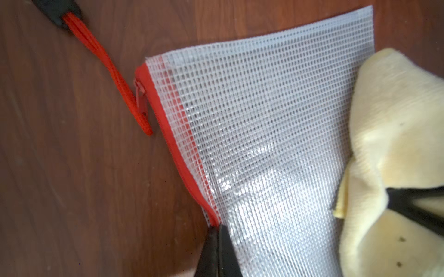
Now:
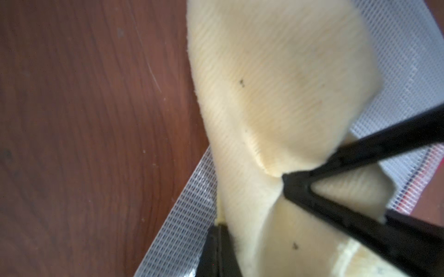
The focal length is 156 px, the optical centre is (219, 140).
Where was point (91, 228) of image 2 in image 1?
out of view
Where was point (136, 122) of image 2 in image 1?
[37, 237]
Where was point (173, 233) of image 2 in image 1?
out of view
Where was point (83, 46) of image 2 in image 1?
out of view
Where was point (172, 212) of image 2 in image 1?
out of view
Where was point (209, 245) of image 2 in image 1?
on the gripper
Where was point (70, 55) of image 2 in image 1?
out of view
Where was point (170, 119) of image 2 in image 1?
[76, 228]
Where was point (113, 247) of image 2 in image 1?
out of view
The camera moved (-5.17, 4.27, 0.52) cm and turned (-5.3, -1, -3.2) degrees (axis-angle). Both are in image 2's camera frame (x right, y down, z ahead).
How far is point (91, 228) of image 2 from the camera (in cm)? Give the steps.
Match in image 1: out of view, so can't triangulate
Depth ≈ 8.2 cm
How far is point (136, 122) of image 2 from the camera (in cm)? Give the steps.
Match in image 1: (37, 237)
Lens distortion: small, but non-square pixels can throw off triangulation
Depth ≈ 8.0 cm
